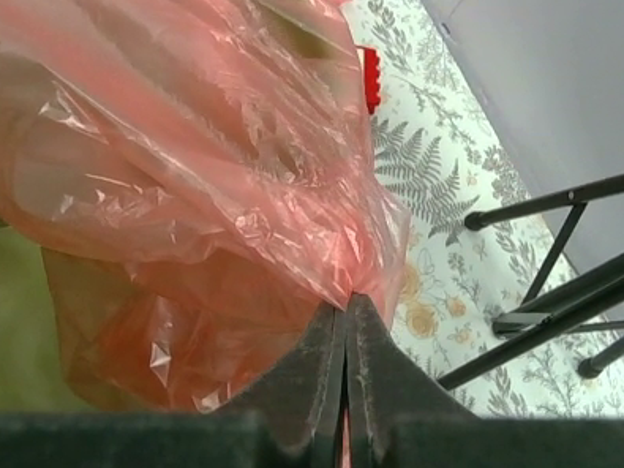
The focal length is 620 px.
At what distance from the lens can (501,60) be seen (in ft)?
2.061

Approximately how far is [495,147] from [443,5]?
0.174m

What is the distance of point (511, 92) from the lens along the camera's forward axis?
630mm

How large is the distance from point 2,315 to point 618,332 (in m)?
0.543

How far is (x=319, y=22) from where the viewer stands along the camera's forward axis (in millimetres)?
236

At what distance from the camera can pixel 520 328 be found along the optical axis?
1.686ft

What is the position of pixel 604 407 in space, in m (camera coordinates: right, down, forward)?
(0.271, 0.161, 0.558)

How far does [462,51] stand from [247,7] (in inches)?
19.54

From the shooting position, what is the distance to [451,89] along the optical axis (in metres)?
0.655

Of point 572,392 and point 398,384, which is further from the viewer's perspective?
point 572,392

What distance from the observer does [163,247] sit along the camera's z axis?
0.171 metres

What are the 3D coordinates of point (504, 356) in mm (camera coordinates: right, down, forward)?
(135, 85, 425)

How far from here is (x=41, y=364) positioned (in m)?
0.460

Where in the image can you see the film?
(116, 79)

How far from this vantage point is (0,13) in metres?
0.189

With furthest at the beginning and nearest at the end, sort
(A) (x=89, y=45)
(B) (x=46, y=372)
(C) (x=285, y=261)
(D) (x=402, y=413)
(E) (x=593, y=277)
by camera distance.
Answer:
(B) (x=46, y=372) > (E) (x=593, y=277) > (A) (x=89, y=45) > (C) (x=285, y=261) > (D) (x=402, y=413)

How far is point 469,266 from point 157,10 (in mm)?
434

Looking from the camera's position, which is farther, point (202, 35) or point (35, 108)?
point (202, 35)
